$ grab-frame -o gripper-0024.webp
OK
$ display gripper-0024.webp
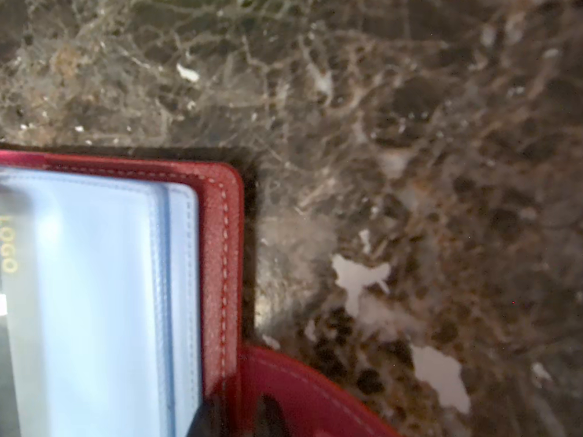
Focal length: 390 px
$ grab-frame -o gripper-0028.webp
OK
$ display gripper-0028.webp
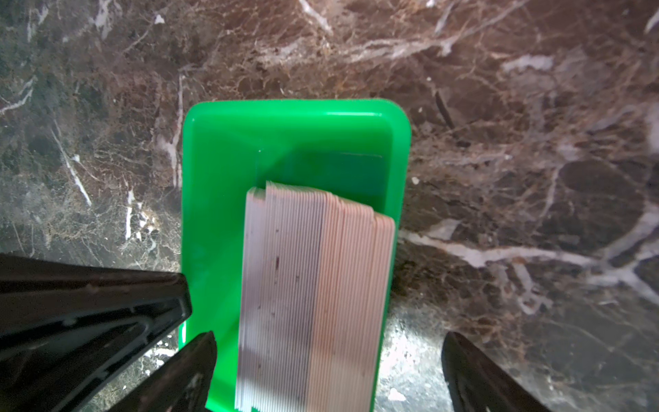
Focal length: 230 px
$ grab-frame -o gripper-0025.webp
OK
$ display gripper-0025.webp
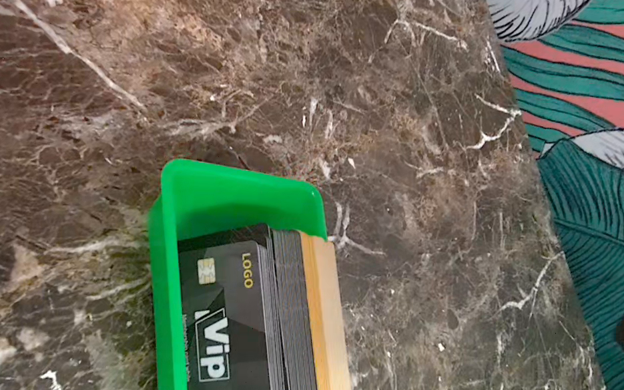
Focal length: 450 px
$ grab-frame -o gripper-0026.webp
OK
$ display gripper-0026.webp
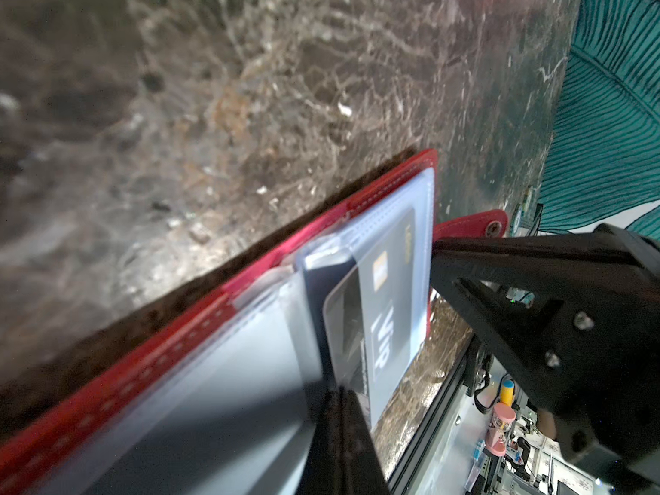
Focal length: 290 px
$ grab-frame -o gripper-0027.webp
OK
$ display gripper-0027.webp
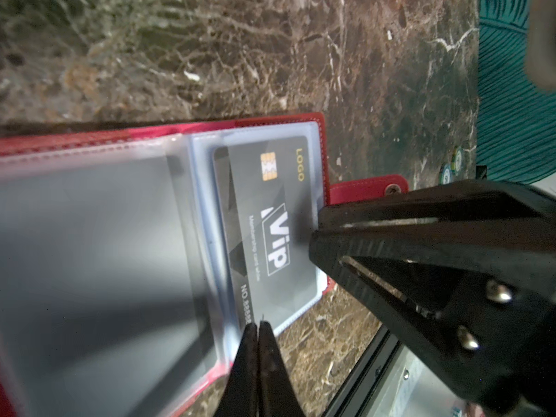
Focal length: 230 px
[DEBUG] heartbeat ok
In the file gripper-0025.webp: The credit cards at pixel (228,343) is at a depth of 19.7 cm.
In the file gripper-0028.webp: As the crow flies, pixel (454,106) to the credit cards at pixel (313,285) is 9.2 cm.
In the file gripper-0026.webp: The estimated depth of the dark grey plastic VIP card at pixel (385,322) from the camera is 10.9 cm.
